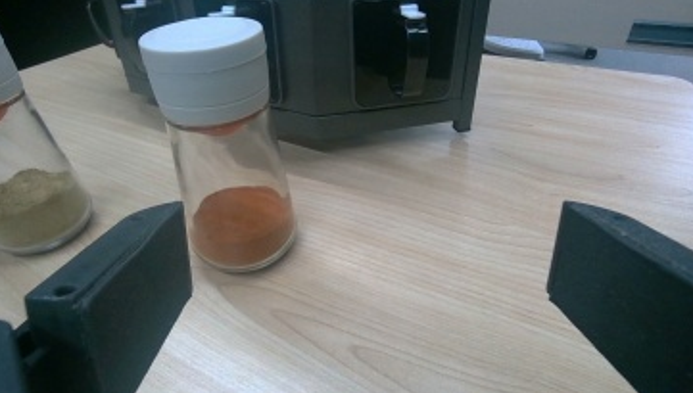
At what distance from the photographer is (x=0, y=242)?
266 millimetres

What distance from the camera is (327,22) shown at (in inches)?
12.02

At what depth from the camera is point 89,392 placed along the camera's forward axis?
0.062 metres

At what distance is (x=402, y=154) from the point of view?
38.3 centimetres

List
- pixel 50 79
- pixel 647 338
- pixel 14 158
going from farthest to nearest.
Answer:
pixel 50 79
pixel 14 158
pixel 647 338

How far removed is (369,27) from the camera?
318 mm

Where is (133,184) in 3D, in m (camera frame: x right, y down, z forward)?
(-0.168, -0.009, 0.322)

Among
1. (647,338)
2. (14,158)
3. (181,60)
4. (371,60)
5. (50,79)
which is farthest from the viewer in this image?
(50,79)

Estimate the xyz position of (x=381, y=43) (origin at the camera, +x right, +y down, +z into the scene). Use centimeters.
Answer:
(2.7, -12.1, 32.9)

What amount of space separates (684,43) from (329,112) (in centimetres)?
150.2

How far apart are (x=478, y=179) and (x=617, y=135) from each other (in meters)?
0.171

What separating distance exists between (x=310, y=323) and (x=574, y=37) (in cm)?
159.8

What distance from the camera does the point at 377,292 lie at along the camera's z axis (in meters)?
0.251

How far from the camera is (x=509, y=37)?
1.565 m

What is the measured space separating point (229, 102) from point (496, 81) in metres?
0.412

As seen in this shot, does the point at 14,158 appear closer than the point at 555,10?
Yes

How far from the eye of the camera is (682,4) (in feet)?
4.183

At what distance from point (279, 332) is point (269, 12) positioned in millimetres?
234

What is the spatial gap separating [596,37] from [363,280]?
155.8 centimetres

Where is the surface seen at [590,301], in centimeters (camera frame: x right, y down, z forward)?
(5.0, 2.2, 8.8)

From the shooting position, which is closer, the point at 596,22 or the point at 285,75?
the point at 285,75

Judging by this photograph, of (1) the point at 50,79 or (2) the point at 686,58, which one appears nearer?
(1) the point at 50,79

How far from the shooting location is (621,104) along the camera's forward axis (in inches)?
18.31
